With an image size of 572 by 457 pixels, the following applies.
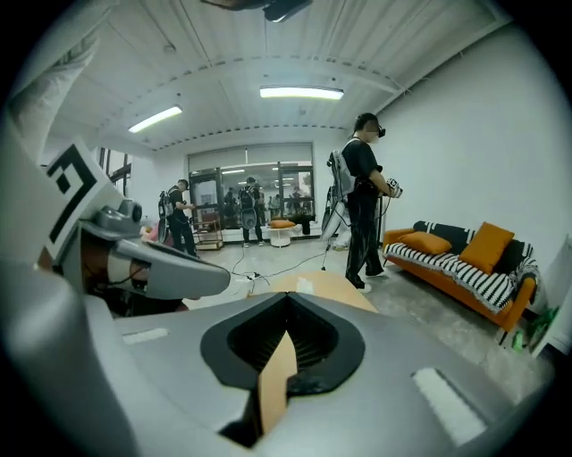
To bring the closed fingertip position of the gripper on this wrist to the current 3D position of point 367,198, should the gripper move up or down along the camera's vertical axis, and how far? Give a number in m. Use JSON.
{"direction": "up", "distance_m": 0.279}

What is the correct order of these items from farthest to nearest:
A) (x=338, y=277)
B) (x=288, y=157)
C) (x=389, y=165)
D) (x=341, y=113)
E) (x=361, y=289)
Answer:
1. (x=288, y=157)
2. (x=341, y=113)
3. (x=389, y=165)
4. (x=361, y=289)
5. (x=338, y=277)

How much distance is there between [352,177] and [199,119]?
310.8cm

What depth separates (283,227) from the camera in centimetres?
274.9

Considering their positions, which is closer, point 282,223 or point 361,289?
point 361,289

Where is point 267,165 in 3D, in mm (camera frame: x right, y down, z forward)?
(-530, -1586, 3311)

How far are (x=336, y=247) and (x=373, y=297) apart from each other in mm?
1378

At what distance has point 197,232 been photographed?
3.01 metres

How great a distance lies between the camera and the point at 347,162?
97.7 cm

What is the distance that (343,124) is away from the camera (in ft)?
8.79

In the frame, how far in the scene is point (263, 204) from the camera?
3.49 meters

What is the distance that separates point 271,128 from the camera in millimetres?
2908

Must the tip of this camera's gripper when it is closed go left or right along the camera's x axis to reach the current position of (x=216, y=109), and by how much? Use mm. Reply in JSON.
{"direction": "left", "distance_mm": 1324}

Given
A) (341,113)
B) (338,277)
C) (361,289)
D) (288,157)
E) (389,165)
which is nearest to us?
(338,277)

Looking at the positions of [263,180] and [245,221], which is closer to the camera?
[245,221]

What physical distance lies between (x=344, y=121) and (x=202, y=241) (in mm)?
4491

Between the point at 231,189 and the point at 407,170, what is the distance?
3786mm

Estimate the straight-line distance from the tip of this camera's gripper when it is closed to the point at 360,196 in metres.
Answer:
1.12

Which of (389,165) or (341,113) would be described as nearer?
(389,165)

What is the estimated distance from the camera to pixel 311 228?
11.101 feet

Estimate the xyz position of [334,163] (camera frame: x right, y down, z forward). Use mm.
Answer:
(397, -534, 1054)

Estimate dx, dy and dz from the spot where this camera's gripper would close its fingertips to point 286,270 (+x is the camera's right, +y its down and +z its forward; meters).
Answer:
(-0.016, 0.567, 1.747)

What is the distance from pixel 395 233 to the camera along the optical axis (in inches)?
57.06

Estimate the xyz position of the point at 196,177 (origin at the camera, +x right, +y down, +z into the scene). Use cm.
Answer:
(-256.6, -137.7, 321.9)

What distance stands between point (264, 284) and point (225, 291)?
45.3 cm

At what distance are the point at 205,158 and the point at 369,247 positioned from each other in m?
4.17

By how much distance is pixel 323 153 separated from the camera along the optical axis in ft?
10.15
